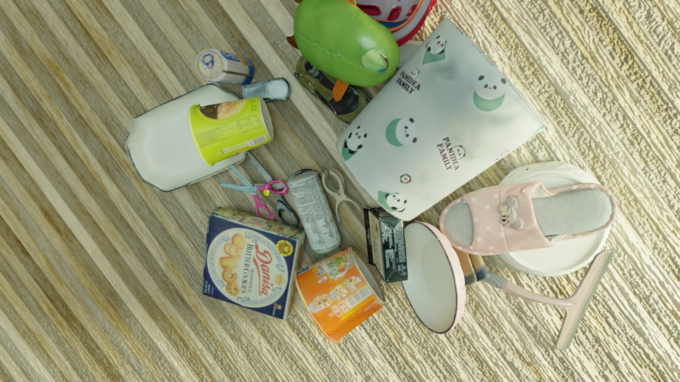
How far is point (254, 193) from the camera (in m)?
0.906
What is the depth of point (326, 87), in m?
0.848
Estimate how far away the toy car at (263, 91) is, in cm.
89.9
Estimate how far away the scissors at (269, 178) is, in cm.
91.8
